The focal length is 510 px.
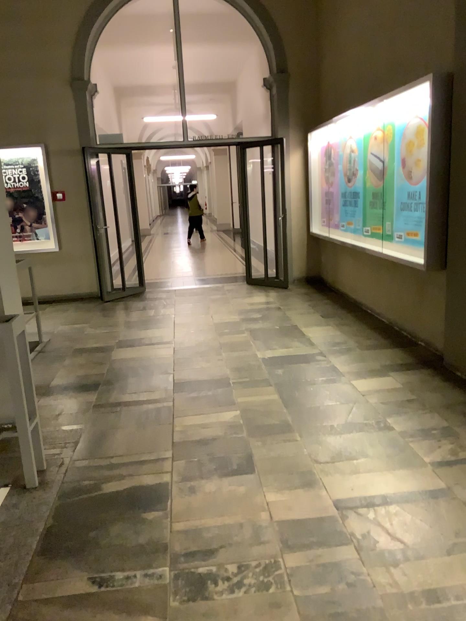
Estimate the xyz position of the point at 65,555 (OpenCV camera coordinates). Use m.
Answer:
(-0.70, 1.06, 2.15)

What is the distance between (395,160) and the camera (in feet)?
15.8

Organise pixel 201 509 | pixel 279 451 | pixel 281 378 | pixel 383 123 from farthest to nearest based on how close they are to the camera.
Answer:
pixel 383 123 > pixel 281 378 > pixel 279 451 > pixel 201 509

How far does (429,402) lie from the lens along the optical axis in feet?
11.1

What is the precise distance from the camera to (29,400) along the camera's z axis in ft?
8.80

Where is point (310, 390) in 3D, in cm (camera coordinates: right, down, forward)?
(57, 63, 371)

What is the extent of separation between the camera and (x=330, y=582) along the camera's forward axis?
1.92 meters

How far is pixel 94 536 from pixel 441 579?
143 cm

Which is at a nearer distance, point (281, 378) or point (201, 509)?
point (201, 509)

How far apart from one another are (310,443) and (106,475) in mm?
1145

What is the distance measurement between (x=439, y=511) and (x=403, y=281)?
2.75m

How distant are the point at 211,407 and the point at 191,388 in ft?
1.31

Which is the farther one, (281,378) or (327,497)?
(281,378)

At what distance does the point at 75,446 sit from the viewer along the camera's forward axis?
3.06 meters

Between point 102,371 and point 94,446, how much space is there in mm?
1347

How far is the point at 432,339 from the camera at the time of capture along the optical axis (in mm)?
4207

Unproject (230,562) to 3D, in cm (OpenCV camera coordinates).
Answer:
(-1, 103, 205)

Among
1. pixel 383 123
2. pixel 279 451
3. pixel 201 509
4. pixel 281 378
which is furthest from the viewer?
pixel 383 123

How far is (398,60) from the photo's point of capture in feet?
15.0

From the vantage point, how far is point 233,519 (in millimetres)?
2322

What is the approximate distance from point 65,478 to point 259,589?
1.30m

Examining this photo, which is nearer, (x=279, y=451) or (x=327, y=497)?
(x=327, y=497)

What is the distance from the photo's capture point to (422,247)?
13.5ft
